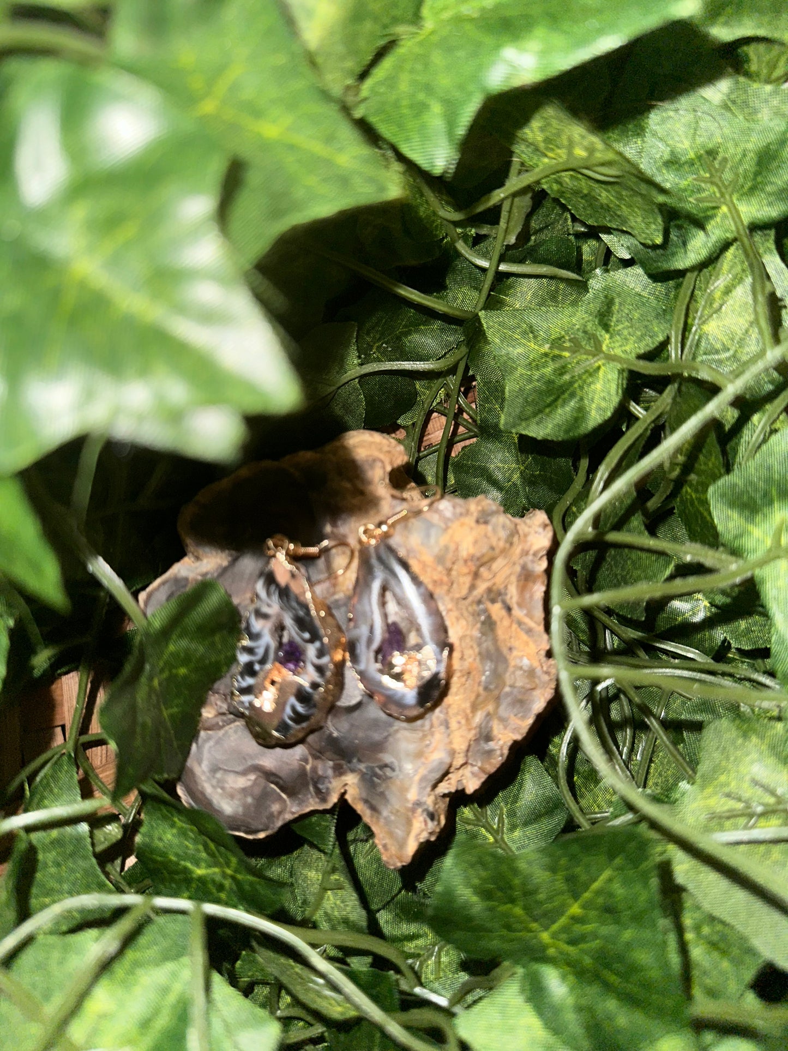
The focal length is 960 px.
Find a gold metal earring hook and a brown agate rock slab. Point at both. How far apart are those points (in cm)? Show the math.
Gold metal earring hook: pixel (386, 527), depth: about 18.9 cm
Brown agate rock slab: pixel (356, 727), depth: about 19.1 cm
Gap in the image plane: about 4.0 cm
Depth gap = 19.1 - 18.9 = 0.2 cm
Straight-line distance = sqrt(gap in the image plane^2 + depth gap^2) = sqrt(4.0^2 + 0.2^2) = 4.0 cm
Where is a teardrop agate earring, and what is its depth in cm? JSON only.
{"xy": [395, 629], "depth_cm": 18.2}
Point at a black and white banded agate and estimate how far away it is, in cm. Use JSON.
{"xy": [287, 662], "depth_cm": 18.5}
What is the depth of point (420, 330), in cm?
21.7
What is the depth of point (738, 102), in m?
0.167
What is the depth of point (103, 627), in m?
0.219
